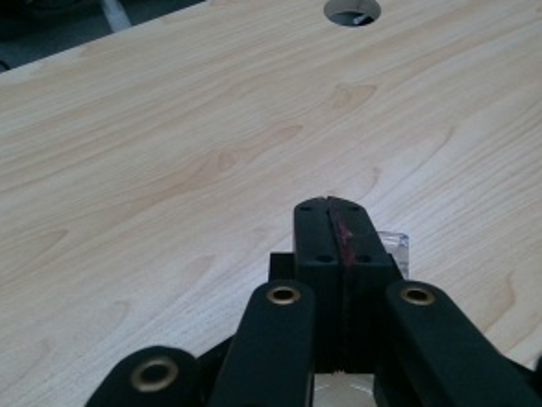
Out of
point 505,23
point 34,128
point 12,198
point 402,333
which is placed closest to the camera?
point 402,333

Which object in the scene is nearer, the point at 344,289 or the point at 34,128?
the point at 344,289

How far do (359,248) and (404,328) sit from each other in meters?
0.03

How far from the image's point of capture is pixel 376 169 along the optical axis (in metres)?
0.25

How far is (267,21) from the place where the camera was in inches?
13.56

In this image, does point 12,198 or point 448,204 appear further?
point 12,198

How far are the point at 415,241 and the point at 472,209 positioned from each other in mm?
42

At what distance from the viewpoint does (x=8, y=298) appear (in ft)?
0.73

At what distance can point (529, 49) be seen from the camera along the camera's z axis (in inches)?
12.07

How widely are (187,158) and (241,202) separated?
52 millimetres

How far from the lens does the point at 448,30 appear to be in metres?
0.32

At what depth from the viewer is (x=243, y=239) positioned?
232 millimetres

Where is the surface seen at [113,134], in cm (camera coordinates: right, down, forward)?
(-10.9, -4.8, 28.4)

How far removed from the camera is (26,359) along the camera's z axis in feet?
0.67

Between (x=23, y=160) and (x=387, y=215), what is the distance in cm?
24.2

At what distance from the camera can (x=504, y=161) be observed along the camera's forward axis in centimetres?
25.0

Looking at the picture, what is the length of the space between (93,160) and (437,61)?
26.1cm

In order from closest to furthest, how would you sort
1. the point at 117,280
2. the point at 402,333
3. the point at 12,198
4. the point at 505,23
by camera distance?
the point at 402,333 < the point at 117,280 < the point at 12,198 < the point at 505,23

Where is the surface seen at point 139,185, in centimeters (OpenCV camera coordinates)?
(-8.3, -1.1, 25.8)

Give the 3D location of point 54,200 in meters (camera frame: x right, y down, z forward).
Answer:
(-0.135, -0.002, 0.256)

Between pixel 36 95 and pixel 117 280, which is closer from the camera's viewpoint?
pixel 117 280

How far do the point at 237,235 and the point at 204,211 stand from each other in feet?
0.09

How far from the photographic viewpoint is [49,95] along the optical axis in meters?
0.31
